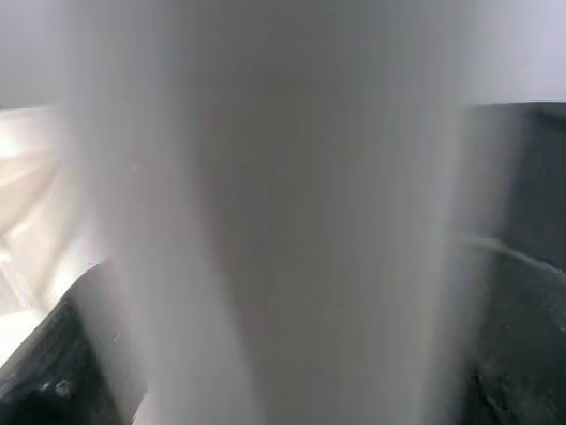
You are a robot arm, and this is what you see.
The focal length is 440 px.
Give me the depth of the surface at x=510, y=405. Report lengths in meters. About 0.065 m from the camera.
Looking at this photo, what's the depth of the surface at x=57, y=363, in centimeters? Estimated at 6.0 cm.
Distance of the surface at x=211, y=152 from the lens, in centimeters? Close to 6.9 cm.
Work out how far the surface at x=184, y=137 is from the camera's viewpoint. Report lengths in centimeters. The surface at x=184, y=137 sits about 7.1 cm away.
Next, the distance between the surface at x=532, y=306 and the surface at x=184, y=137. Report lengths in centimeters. Just about 5.9 cm.
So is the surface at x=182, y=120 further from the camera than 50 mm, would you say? Yes.
